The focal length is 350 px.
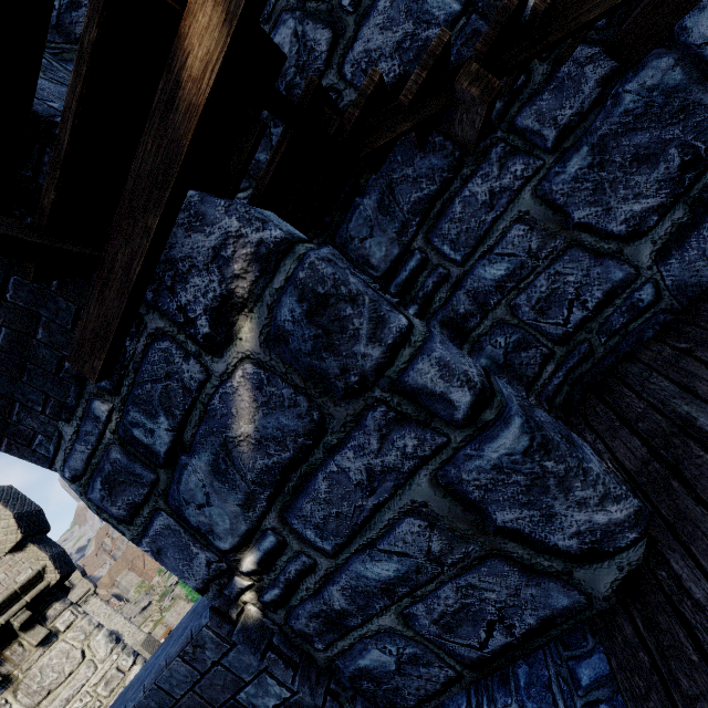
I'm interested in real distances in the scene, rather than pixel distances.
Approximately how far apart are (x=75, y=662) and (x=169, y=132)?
12.6 m

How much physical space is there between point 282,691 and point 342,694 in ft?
1.28

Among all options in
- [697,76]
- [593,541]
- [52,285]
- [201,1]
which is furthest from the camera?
[697,76]

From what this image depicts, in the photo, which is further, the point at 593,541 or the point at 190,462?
the point at 190,462

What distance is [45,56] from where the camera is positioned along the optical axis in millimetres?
2574

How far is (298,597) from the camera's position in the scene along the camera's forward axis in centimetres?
220

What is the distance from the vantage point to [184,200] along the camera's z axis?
1.50 m

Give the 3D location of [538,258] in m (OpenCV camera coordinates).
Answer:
(1.43, -0.74, 2.75)

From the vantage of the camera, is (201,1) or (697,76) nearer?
(201,1)

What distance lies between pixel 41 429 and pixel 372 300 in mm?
2293

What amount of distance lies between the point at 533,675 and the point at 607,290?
8.30ft

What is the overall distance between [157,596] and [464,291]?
3717 inches

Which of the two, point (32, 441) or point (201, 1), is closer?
point (201, 1)

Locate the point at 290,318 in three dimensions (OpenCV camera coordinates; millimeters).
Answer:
(-294, -166, 1638)

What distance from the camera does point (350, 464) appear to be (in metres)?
1.80

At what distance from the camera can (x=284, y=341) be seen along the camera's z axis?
1681 mm

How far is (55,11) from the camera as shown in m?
2.98

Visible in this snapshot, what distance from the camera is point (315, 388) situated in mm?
1720

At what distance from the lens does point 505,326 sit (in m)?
2.95

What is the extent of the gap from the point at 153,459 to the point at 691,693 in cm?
265

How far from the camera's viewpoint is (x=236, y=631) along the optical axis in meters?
2.22

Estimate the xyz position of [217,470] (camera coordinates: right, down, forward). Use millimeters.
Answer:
(-785, 670, 2033)

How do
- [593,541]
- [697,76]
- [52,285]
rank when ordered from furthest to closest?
[697,76] → [52,285] → [593,541]
